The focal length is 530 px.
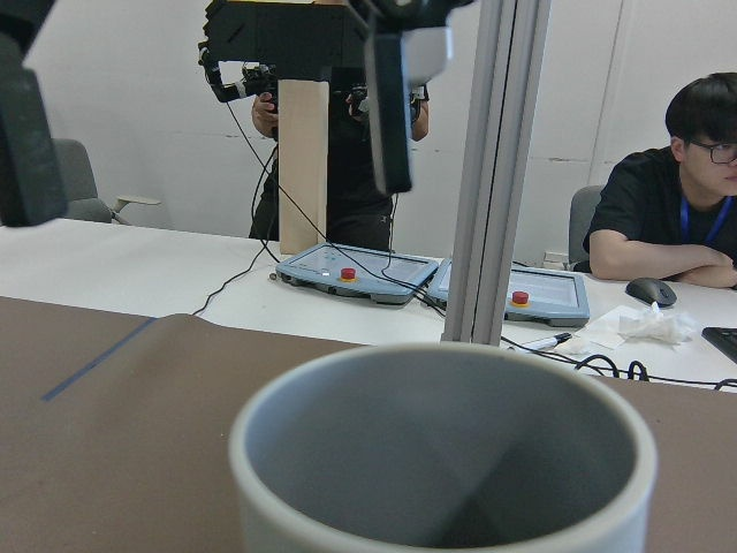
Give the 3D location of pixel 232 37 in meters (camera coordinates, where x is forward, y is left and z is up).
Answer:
(1.126, 0.292, 0.502)

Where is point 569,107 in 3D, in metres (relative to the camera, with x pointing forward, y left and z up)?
(2.248, -0.842, 0.705)

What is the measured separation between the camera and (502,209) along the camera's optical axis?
1.734ft

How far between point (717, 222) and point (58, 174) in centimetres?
137.6

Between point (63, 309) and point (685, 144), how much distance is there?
3.933ft

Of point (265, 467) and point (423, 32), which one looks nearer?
point (265, 467)

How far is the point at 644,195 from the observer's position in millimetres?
1252

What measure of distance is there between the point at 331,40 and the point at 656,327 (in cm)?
83.6

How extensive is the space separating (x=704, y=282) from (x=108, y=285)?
127.8 centimetres

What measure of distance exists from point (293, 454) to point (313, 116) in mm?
1102

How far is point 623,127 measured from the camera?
224.3cm

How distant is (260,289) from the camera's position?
1057 millimetres

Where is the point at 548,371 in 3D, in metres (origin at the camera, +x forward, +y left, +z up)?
(0.139, -0.047, -0.025)

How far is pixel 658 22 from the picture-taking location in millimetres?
2094

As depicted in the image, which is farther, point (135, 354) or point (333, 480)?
point (135, 354)

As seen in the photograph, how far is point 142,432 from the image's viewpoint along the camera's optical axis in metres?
0.47

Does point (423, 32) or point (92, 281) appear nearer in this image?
point (423, 32)

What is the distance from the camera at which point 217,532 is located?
37.1 cm

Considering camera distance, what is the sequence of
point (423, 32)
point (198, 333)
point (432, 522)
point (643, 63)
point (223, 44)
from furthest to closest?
point (643, 63), point (223, 44), point (198, 333), point (423, 32), point (432, 522)

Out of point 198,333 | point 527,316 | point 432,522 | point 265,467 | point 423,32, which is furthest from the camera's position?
point 527,316

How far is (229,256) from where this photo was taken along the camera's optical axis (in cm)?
123.6

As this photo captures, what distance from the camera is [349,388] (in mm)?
144

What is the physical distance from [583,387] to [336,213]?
142.5 centimetres
